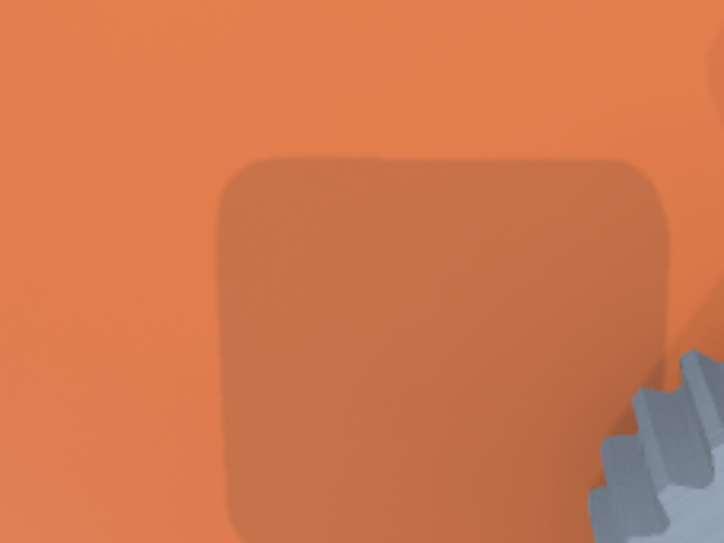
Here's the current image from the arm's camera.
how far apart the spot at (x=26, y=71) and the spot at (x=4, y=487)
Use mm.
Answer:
54 mm
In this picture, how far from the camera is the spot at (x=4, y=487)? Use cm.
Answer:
19.8 cm
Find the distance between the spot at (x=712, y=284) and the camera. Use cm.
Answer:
18.4 cm
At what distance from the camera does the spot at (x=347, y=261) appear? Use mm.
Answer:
184 mm
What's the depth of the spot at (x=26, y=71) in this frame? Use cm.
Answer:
17.6 cm
